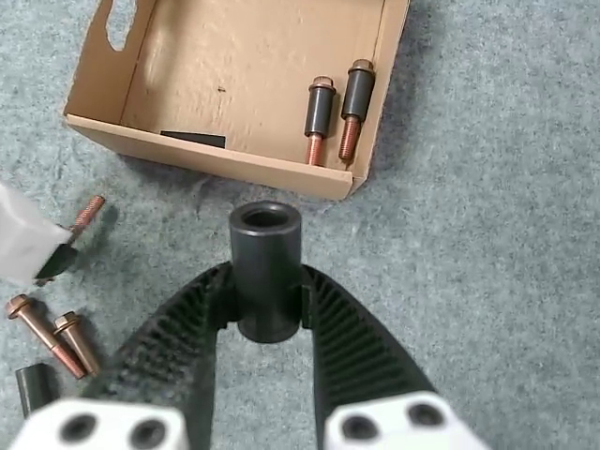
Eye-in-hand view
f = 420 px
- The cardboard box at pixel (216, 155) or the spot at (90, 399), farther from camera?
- the cardboard box at pixel (216, 155)
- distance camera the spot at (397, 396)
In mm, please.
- 84 millimetres
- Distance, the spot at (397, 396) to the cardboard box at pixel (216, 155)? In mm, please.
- 204 millimetres
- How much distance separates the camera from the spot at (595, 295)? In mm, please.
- 307 millimetres
